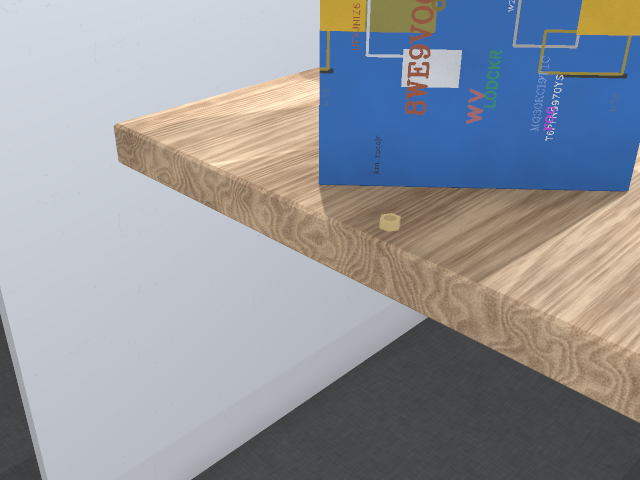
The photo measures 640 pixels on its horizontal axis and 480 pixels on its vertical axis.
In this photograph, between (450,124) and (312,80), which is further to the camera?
(312,80)

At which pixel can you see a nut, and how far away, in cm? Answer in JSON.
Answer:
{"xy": [390, 222], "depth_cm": 35.4}

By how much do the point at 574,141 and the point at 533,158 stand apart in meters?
0.02

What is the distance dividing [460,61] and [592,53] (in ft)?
0.21

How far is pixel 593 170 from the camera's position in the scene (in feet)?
1.29

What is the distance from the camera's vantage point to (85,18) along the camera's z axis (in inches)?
28.50

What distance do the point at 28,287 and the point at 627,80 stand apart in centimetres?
64.1

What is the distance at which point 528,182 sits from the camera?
398 millimetres

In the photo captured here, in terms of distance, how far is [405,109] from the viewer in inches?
14.97

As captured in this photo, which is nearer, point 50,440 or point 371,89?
point 371,89

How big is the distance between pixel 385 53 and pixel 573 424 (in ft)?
3.32

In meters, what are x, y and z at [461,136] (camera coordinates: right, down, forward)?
(0.076, -0.055, 0.386)

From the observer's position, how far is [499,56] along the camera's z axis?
365 mm

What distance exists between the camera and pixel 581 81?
0.37 metres

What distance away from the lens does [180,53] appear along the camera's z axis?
2.692 feet

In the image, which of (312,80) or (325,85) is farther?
(312,80)

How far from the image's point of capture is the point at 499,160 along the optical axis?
39.2 cm

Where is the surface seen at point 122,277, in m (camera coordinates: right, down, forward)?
(-0.238, 0.045, 0.871)
